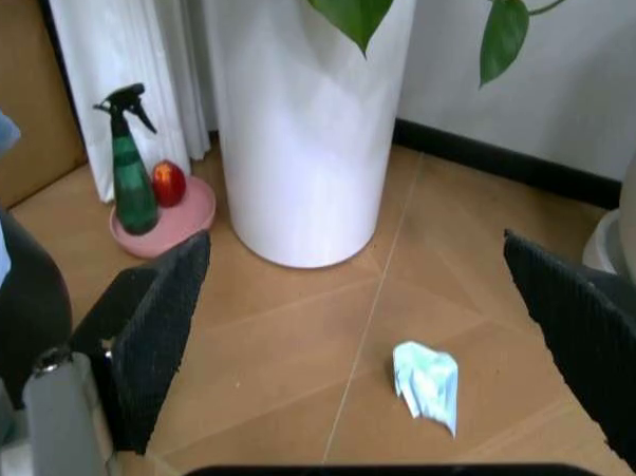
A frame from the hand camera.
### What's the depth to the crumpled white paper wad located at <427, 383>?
50.0 centimetres

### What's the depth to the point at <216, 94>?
62.4 centimetres

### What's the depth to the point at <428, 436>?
48.4 centimetres

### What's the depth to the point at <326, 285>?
65.5 centimetres

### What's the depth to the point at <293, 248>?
64.7 centimetres

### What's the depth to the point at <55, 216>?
73.6 centimetres

